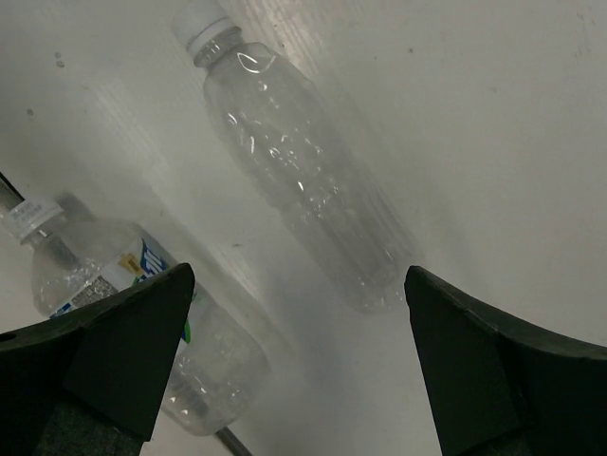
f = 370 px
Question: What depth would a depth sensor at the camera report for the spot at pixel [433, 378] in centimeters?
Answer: Roughly 11.5 cm

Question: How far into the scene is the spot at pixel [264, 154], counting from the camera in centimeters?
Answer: Roughly 25.6 cm

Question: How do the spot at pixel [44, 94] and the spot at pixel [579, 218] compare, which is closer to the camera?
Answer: The spot at pixel [44, 94]

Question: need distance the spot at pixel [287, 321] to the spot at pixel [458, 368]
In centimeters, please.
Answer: Roughly 21.9 cm

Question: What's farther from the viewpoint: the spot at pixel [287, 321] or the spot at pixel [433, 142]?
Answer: The spot at pixel [287, 321]

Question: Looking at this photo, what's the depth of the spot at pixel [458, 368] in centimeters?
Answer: Roughly 9.5 cm

